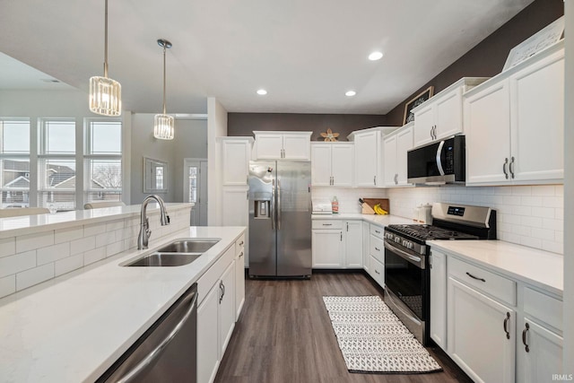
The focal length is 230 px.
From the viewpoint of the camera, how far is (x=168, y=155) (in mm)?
6496

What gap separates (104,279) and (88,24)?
7.53 ft

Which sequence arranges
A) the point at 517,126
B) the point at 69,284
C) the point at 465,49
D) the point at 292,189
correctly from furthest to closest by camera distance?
the point at 292,189
the point at 465,49
the point at 517,126
the point at 69,284

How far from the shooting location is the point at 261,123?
424 cm

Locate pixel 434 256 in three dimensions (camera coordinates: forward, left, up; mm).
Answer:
(1843, -1192, -529)

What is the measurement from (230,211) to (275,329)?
6.79 feet

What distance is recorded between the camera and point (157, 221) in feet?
6.23

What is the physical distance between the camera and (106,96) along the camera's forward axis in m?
1.65

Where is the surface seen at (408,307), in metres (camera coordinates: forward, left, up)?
(2.16, -1.15, -1.10)

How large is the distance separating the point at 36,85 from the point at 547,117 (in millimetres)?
7317

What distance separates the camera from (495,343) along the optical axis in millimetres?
1316

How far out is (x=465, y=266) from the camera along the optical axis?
1540 mm

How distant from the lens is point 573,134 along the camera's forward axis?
0.66 m

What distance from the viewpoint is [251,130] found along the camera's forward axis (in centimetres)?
423

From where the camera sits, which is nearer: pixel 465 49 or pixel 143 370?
pixel 143 370

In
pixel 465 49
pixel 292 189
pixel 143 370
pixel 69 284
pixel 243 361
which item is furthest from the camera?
pixel 292 189

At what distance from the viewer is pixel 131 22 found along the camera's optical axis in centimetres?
198

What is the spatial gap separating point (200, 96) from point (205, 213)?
13.1 ft

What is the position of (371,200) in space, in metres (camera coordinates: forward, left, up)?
(4.15, -1.54, -0.16)

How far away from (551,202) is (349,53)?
2.08 meters

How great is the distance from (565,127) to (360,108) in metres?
3.60

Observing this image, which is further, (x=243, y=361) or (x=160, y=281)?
(x=243, y=361)

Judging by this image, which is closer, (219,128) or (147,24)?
(147,24)
